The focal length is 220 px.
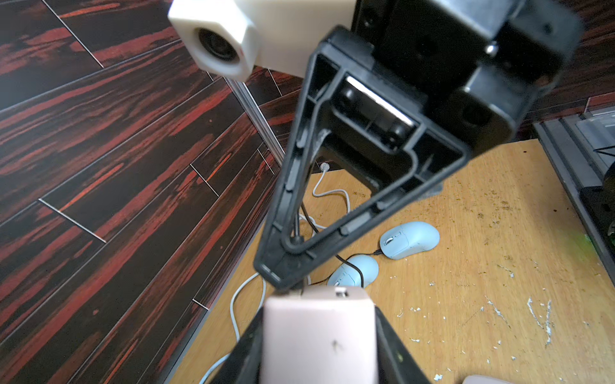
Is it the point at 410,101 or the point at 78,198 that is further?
the point at 78,198

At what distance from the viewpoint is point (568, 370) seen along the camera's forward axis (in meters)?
0.238

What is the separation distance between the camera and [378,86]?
7.4 centimetres

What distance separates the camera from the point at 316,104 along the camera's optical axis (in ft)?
0.264

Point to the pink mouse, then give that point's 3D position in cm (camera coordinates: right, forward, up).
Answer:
(319, 319), at (0.1, 6.5, -3.5)

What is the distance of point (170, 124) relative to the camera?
1.697 feet

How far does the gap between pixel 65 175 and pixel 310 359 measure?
0.531m

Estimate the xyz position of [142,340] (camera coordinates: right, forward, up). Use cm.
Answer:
(-35.4, 44.0, -27.9)

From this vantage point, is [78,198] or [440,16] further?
[78,198]

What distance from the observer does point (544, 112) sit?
1.551 ft

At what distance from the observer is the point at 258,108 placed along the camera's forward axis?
0.713 metres

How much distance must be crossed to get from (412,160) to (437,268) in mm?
369

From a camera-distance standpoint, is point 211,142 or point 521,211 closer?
point 521,211

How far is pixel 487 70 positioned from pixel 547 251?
405mm

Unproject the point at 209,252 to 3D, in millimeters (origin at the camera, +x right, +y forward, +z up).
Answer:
(-280, 574, -146)

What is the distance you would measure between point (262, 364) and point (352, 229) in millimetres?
49

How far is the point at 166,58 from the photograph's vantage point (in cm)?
52.0

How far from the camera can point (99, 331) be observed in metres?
0.387
